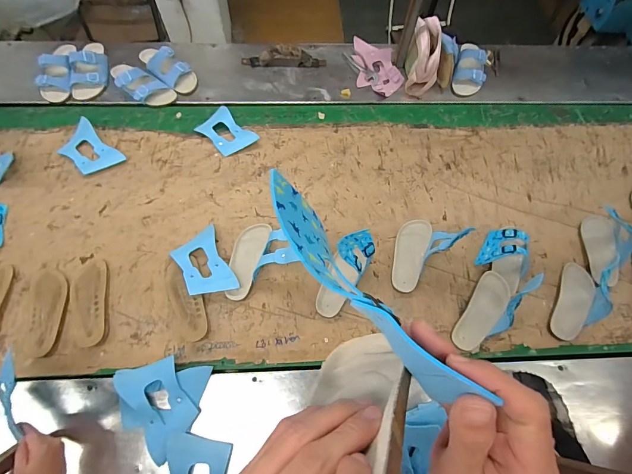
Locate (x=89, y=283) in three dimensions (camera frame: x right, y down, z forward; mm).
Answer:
(-548, 112, 824)

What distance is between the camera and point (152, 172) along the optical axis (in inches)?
38.30

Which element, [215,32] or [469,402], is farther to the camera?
[215,32]

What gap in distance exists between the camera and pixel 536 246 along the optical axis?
92.7 cm

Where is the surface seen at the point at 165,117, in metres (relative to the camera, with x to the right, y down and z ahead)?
(-0.468, -0.372, 1.060)

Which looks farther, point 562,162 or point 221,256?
point 562,162

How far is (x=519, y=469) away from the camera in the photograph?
195mm

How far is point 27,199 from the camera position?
0.92 meters

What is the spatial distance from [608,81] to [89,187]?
6.003 feet

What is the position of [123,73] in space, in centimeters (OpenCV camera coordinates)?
(-60.6, -51.5, 107.6)

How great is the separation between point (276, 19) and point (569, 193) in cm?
203.6

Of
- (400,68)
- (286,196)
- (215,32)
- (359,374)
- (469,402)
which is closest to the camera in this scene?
(469,402)

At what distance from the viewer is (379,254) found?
89.9 centimetres

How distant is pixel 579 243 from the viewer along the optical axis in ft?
3.06

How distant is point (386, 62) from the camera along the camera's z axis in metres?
1.20

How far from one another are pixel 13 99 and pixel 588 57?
6.751 feet

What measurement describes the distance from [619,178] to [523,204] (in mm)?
344

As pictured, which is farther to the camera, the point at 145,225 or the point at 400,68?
the point at 400,68

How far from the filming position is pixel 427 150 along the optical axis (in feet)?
3.46

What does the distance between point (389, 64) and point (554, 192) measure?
678mm

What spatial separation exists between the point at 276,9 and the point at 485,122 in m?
1.73

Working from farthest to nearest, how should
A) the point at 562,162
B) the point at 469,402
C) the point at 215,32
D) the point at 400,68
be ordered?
the point at 215,32 > the point at 400,68 > the point at 562,162 > the point at 469,402

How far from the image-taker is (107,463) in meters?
0.70
